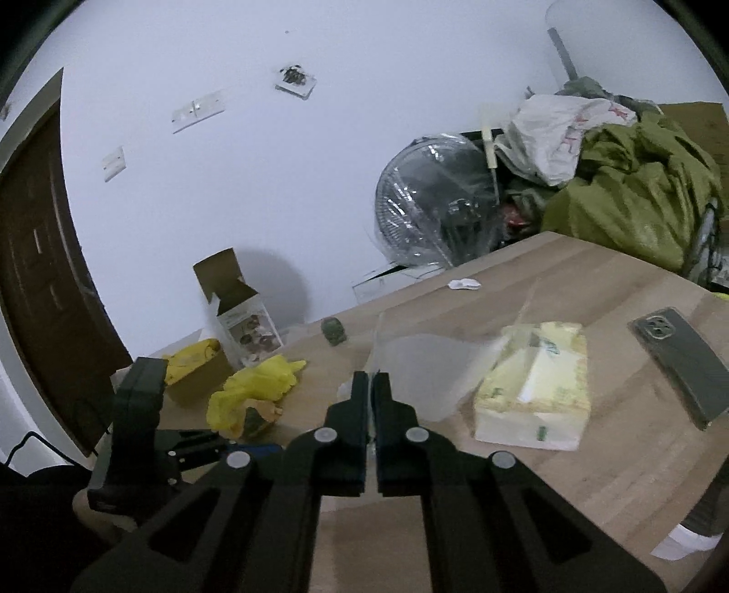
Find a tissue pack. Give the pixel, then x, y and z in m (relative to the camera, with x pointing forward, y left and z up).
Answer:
(533, 388), at (0.170, -0.119, -0.061)

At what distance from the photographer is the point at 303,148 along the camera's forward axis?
689 mm

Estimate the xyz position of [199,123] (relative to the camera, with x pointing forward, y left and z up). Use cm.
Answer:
(56.4, 48.6, 51.9)

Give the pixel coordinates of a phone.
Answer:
[684,361]

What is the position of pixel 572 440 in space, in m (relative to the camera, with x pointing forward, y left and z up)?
(0.150, -0.154, -0.102)

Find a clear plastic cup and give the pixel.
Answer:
(424, 370)

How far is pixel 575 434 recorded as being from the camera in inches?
5.81

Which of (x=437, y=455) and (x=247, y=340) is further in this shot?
(x=247, y=340)

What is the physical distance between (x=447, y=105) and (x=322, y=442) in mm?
1059

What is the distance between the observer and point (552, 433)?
15.8 centimetres

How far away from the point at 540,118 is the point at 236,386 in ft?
3.037

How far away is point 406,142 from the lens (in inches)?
30.40

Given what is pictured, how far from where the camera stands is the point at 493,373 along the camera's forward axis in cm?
21.9

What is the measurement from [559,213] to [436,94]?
2.015 ft

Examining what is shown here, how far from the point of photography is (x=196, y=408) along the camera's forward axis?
0.423m

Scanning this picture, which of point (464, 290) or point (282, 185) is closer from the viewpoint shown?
point (464, 290)

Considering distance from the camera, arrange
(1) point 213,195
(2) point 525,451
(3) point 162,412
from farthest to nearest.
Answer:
1. (1) point 213,195
2. (3) point 162,412
3. (2) point 525,451

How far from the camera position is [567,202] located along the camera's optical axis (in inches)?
18.26

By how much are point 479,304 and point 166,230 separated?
0.808 meters

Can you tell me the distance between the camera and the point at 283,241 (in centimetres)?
75.4
